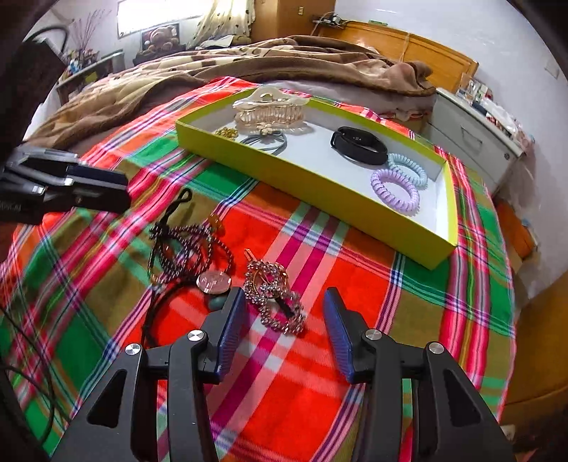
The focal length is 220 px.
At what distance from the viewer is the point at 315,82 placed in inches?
19.29

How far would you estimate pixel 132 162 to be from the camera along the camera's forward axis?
19.2 cm

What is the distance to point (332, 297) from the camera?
0.345 ft

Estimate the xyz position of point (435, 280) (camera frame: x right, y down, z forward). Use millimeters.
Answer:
(120, 33, 139)

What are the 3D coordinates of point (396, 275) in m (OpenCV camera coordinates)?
(0.082, 0.026, 0.141)

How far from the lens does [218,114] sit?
0.765ft

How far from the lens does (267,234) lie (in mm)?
152

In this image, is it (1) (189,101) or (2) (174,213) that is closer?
(2) (174,213)

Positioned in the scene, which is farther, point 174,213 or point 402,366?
point 174,213

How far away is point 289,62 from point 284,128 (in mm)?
450

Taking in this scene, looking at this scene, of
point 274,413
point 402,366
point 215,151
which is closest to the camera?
point 402,366

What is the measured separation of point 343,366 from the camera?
0.074 meters

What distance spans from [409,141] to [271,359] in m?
0.263

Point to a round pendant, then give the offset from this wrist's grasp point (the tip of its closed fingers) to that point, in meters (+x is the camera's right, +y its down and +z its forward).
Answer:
(213, 281), offset (-0.041, -0.012, -0.009)

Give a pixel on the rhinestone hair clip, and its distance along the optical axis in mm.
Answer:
[275, 296], 124 mm

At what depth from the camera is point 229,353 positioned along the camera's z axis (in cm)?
7.9

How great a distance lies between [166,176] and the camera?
181mm

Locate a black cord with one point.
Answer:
[150,316]

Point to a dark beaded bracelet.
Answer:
(185,245)

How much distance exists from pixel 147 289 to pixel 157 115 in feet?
0.971

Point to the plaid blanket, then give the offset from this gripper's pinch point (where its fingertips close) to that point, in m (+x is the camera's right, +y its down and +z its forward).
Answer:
(319, 372), offset (0.019, 0.038, -0.026)

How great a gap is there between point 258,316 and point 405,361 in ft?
0.272
